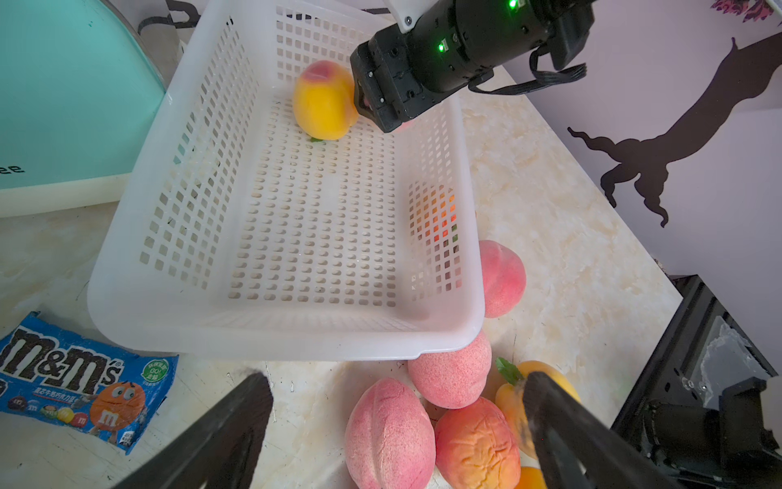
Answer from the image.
(1) Give me the fingertip distance to the green leaf at x=506, y=367.
Solution: Roughly 256 mm.
(2) Give me the fingertip distance to the white basket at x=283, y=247.
Solution: Roughly 230 mm.
(3) Give me the fingertip distance to the fuzzy pink round peach at x=389, y=433.
Solution: Roughly 142 mm.
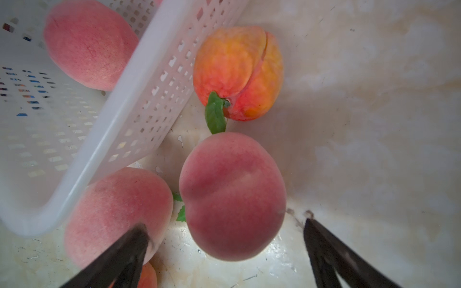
(4) Give me the fingertip distance to the orange peach at x=239, y=63.
Solution: Roughly 98 mm.
(5) Give me the fingertip distance to the basket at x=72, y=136.
Solution: Roughly 162 mm.
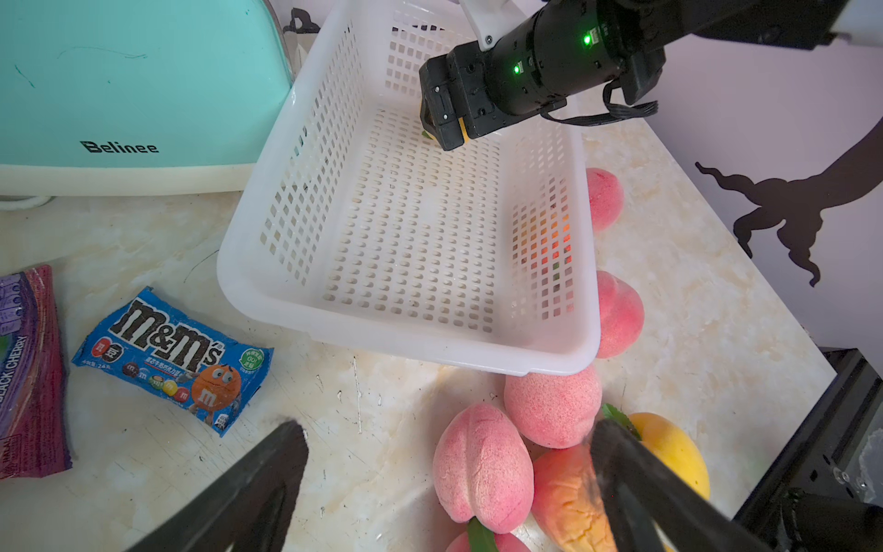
(6) Give me the fingertip distance to the fuzzy pink round peach at x=483, y=468.
Solution: Roughly 141 mm.
(7) Give me the fingertip distance to the white basket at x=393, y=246.
Solution: Roughly 241 mm.
